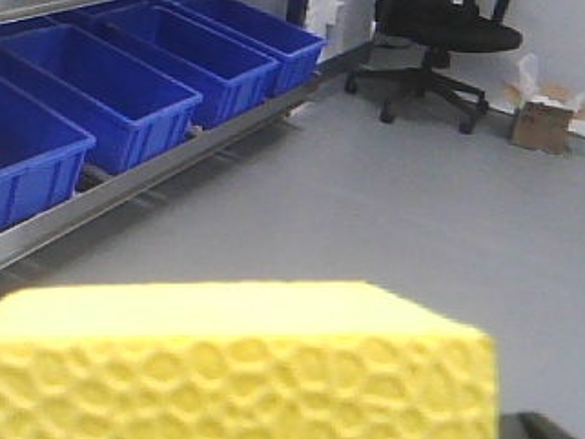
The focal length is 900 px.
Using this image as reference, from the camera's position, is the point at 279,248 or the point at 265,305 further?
the point at 279,248

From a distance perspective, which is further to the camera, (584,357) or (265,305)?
(584,357)

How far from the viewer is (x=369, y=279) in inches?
96.00

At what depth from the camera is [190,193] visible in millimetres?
2708

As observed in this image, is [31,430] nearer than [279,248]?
Yes

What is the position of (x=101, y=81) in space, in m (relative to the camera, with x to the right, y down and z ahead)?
(-0.529, -0.385, 2.472)

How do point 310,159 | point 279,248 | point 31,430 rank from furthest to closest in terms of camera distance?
point 310,159 → point 279,248 → point 31,430

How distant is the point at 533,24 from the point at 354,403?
413.1 cm

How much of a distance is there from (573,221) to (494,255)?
1.652 feet

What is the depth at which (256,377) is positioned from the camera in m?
0.081

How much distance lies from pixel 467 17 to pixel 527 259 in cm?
142.8

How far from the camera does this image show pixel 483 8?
13.165 ft

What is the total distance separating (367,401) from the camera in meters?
0.083

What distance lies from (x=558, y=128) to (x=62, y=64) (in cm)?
204.5

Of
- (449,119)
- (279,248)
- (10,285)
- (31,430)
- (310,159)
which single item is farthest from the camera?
(449,119)

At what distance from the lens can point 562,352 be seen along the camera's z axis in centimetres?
227.3

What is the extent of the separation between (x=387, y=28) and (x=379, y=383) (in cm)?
377.0

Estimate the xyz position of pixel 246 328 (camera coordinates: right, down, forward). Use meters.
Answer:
(-0.004, 0.010, 0.082)

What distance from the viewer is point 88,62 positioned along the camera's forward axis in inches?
97.45

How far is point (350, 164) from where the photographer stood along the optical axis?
319.8cm

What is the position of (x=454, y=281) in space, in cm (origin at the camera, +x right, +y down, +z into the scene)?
(44.0, 17.0, 251.4)

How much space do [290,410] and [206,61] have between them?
2.854 meters

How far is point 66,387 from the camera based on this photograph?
7.8cm
